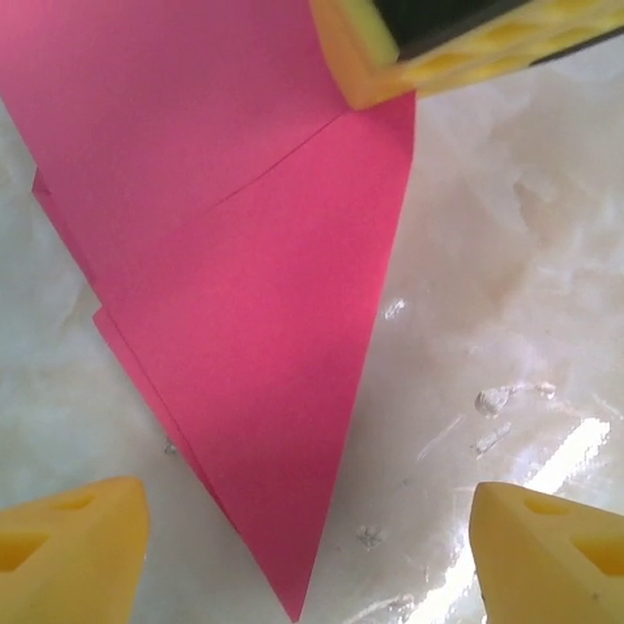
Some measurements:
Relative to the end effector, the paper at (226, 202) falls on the left.
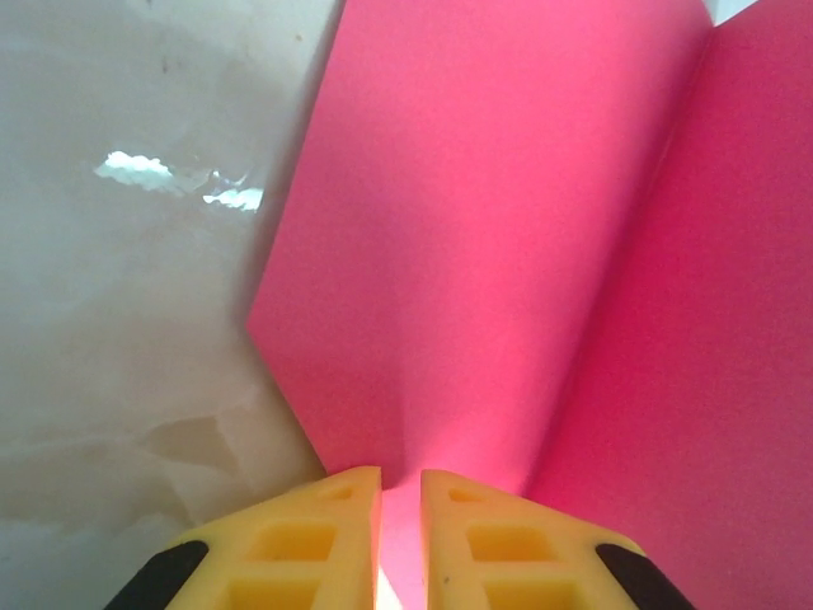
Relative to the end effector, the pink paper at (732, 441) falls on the right.
